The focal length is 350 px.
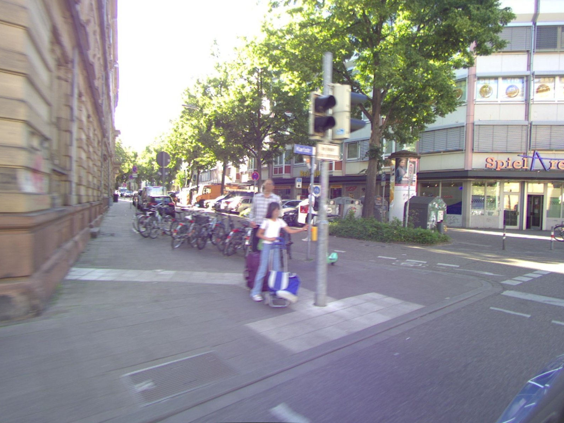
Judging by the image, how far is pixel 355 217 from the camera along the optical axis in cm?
1650

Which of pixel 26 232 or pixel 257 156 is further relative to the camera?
pixel 257 156

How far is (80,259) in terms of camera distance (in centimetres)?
705

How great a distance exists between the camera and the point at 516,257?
10534 mm

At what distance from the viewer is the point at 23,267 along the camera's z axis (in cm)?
384

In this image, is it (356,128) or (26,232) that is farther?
(356,128)

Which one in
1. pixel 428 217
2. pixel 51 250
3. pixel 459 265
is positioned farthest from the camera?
pixel 428 217

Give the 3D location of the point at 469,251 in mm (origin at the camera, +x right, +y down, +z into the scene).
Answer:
(6011, 1226, 11739)

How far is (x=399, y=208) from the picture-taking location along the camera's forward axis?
756 inches

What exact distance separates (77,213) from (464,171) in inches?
860

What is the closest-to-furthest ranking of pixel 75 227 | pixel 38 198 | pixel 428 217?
pixel 38 198, pixel 75 227, pixel 428 217

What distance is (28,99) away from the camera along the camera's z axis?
4.03 meters

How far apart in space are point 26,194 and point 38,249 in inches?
29.3

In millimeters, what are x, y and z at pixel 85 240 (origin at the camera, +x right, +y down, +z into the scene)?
(-5364, 772, 9228)

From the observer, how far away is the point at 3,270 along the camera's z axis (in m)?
3.73

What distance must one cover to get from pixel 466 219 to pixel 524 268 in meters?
16.2

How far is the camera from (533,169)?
22.0 m

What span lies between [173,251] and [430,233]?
10194 mm

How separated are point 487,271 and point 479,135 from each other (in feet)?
58.9

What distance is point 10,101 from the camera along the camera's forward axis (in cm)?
375

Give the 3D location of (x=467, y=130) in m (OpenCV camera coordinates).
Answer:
(11.90, -5.04, 23.38)

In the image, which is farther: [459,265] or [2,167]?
[459,265]

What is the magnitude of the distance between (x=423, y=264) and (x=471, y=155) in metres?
17.8
